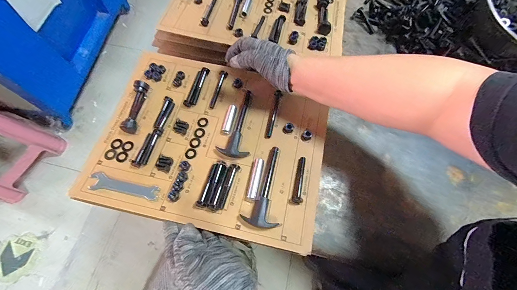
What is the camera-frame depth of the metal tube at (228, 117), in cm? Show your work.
Edge pixels: (233, 105), (224, 134)
Actual size across the view ≈ 5.4 cm
Size in the image = √((233 − 224)² + (134 − 105)²) = 30 px
Focal length ≈ 240 px
Depth = focal length × actual size ÷ size in the image = 240 × 5.4 ÷ 30 = 43.2 cm
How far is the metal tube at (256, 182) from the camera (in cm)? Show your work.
Edge pixels: (260, 158), (250, 200)
Actual size across the view ≈ 6.9 cm
Size in the image = √((260 − 250)² + (200 − 158)²) = 43 px
Depth = focal length × actual size ÷ size in the image = 240 × 6.9 ÷ 43 = 38.5 cm
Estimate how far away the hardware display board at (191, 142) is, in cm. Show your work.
Edge pixels: (71, 186), (312, 243)
Actual size across the view ≈ 42.5 cm
Size in the image = √((312 − 71)² + (243 − 186)²) = 248 px
Depth = focal length × actual size ÷ size in the image = 240 × 42.5 ÷ 248 = 41.1 cm
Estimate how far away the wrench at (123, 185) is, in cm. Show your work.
Edge pixels: (90, 177), (160, 189)
Actual size across the view ≈ 11.2 cm
Size in the image = √((160 − 90)² + (189 − 177)²) = 71 px
Depth = focal length × actual size ÷ size in the image = 240 × 11.2 ÷ 71 = 37.9 cm
